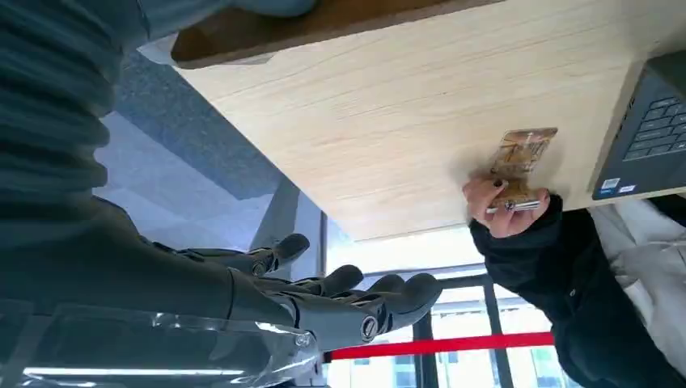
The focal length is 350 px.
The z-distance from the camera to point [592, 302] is 572mm.
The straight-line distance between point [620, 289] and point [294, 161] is 589mm.
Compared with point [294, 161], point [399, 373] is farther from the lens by 2957mm.
